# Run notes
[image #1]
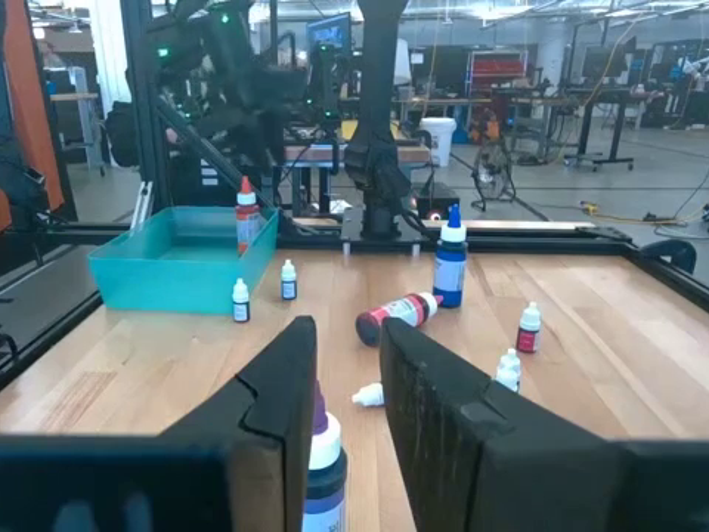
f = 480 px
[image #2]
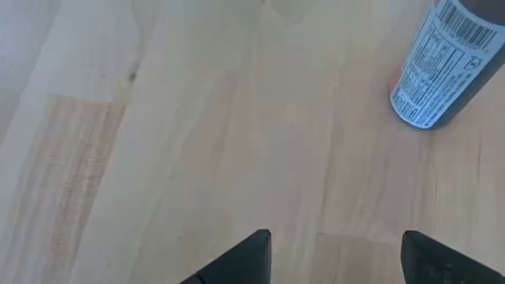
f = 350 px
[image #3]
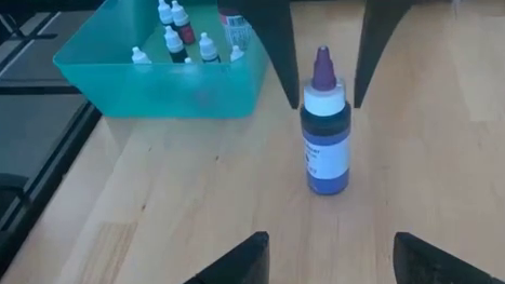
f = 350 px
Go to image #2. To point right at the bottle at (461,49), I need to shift 4.2cm right and 5.9cm up.
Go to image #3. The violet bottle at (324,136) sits 24.0cm from the camera.
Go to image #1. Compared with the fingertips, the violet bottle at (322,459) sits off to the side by 0.3cm left.
